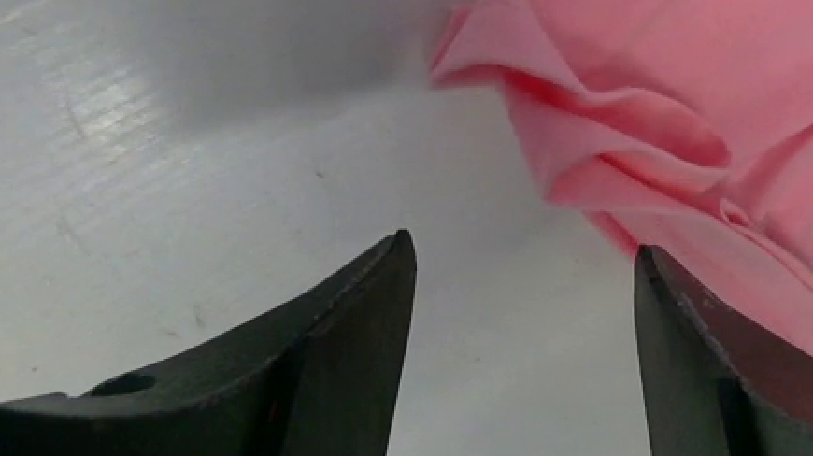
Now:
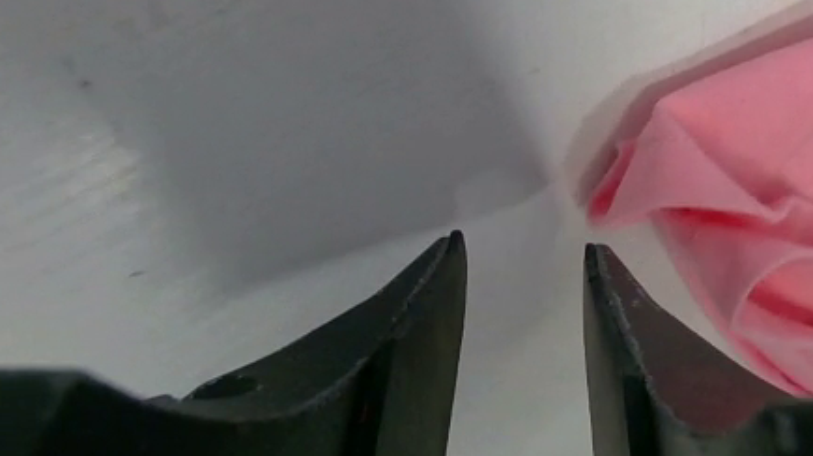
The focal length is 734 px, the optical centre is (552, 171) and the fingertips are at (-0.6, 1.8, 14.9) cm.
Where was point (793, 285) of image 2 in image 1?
[636, 163]
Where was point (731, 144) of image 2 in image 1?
[564, 18]
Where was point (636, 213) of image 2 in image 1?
[469, 78]
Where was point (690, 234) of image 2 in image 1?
[526, 104]
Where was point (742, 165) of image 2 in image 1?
[578, 40]
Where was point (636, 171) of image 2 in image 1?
[468, 42]
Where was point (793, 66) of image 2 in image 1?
out of view
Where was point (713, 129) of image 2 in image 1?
[543, 2]
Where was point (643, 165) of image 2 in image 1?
[475, 37]
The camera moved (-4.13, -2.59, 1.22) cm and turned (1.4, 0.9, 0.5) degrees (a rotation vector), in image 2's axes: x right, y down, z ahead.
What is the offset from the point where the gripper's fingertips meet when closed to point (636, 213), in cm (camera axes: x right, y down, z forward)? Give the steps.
Same point in image 1: (469, 78)
Lens distortion: small
Corrected for the turn = (469, 78) rotated by (-1.4, -0.9, -0.5) degrees = (457, 97)
Shift in x = 457 − 636 = -179 px
Pixels from centre = 457 − 552 = -95 px
Depth = (focal length × move right − pixels from centre × move ahead) / shift = (734 × (-4.13) − (-95) × 1.22) / (-179) = (-3031.42 − (-115.9)) / (-179) = -2915.52 / (-179) = 16.3 cm
Right of the camera = (x − centre x) × depth / focal length = (636 − 552) × 16.3 / 734 = 1.9 cm
Down from the camera = (y − centre y) × depth / focal length = (213 − 171) × 16.3 / 734 = 0.9 cm
Offset = (right, down, depth) − fingertips = (1.9, 0.9, 16.3) − (-0.6, 1.8, 14.9) = (2.5, -0.9, 1.4) cm
Between the fingers? no
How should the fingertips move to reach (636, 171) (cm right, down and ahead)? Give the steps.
Same point in image 1: (468, 42)
Lens distortion: small
Corrected for the turn = (468, 42) rotated by (-1.4, -0.9, -0.5) degrees = (456, 61)
Shift in x = 456 − 636 = -180 px
Pixels from centre = 456 − 552 = -96 px
Depth = (focal length × move right − pixels from centre × move ahead) / shift = (734 × (-4.13) − (-96) × 1.22) / (-180) = (-3031.42 − (-117.12)) / (-180) = -2914.3 / (-180) = 16.2 cm
Right of the camera = (x − centre x) × depth / focal length = (636 − 552) × 16.2 / 734 = 1.9 cm
Down from the camera = (y − centre y) × depth / focal length = (171 − 171) × 16.2 / 734 = 0.0 cm
Offset = (right, down, depth) − fingertips = (1.9, 0.0, 16.2) − (-0.6, 1.8, 14.9) = (2.5, -1.8, 1.3) cm
Between the fingers? no
